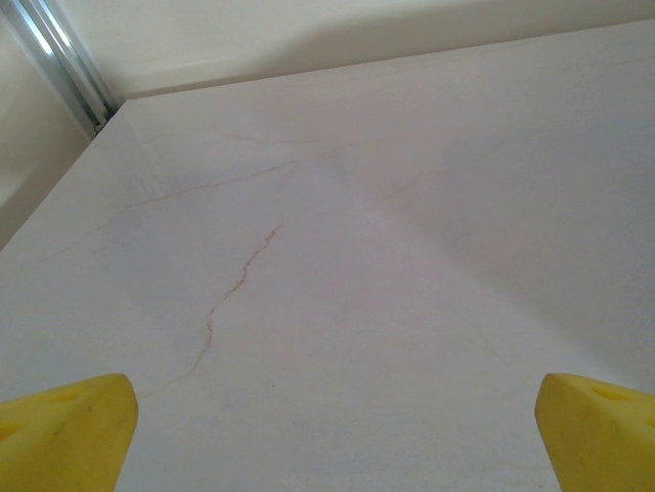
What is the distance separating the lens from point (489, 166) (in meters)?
0.270

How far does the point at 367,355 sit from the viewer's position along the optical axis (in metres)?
0.192

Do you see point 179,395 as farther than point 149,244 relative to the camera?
No

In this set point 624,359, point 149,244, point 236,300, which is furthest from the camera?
point 149,244

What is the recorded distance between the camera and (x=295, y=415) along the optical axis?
7.02 inches

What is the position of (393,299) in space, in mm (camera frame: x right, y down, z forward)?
(34, 28, 211)

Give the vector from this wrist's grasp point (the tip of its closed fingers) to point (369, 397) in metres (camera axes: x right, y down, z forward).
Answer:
(0.017, 0.032, 0.085)

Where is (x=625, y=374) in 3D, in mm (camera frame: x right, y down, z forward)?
(124, 54, 165)

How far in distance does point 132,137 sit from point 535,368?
1.287 ft

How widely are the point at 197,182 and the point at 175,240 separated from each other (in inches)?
2.48

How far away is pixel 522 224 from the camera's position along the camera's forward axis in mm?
230

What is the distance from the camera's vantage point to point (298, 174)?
302mm

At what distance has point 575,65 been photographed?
34.1cm

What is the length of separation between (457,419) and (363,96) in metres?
0.290

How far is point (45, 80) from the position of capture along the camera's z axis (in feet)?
1.384

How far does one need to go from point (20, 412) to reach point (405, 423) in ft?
0.450

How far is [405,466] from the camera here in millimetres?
157

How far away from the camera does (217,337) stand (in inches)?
8.42

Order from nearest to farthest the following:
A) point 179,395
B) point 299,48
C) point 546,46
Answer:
1. point 179,395
2. point 546,46
3. point 299,48

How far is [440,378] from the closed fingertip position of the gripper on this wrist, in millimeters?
101

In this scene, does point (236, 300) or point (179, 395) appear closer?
point (179, 395)

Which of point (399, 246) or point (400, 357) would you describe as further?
point (399, 246)

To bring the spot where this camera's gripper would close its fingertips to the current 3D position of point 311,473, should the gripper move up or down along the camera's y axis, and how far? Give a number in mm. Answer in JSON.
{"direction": "down", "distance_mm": 57}

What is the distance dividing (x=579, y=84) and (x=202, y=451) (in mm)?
369

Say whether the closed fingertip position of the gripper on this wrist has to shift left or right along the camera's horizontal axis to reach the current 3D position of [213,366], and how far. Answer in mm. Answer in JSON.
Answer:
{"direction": "left", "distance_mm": 59}

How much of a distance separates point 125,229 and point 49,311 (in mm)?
74

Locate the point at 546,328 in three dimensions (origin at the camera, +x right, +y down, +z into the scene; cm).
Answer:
(10.1, 3.9, 18.5)
